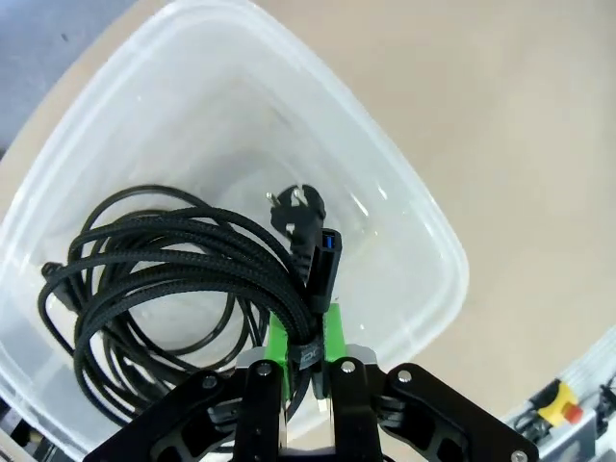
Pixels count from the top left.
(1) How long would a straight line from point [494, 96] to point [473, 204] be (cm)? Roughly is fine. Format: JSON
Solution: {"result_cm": 10}
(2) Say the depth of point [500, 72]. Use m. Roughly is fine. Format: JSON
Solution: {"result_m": 0.24}
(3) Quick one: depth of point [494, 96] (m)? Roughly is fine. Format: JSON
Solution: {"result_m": 0.25}
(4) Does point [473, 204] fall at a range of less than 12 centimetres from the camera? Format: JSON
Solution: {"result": false}
